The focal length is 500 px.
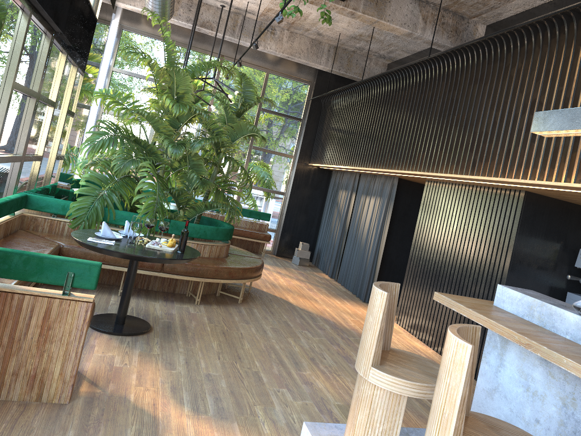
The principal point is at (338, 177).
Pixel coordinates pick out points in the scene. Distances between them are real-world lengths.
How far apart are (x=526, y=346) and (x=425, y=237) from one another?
4.10 m

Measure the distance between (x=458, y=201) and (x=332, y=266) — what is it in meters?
3.80

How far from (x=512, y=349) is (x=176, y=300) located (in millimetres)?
3822

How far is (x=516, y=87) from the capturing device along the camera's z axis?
4889 mm

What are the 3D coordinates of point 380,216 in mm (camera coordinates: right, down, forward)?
(678, 611, 8034)

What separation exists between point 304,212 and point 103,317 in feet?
20.9

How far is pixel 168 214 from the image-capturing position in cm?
621

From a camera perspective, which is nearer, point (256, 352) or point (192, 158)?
point (256, 352)

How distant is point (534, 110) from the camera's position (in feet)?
15.1

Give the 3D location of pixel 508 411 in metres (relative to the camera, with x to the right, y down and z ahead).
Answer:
(1.09, 1.50, 3.23)

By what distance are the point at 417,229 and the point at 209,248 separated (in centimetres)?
281

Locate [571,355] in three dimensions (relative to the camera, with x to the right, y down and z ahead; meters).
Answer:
(1.16, 0.88, 2.50)

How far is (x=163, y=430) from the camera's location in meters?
2.96

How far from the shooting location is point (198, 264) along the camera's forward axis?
18.4 feet

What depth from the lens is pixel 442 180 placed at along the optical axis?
644cm

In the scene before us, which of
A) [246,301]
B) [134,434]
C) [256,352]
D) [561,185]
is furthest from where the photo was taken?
[246,301]

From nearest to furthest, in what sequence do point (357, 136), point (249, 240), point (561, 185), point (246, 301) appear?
point (561, 185)
point (246, 301)
point (357, 136)
point (249, 240)

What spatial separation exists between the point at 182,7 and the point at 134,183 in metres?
4.26

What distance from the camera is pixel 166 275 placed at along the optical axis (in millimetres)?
5451

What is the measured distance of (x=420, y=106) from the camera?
21.9 feet

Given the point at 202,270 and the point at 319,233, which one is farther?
the point at 319,233

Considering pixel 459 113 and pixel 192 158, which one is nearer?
pixel 459 113

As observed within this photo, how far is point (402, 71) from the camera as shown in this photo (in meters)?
7.14
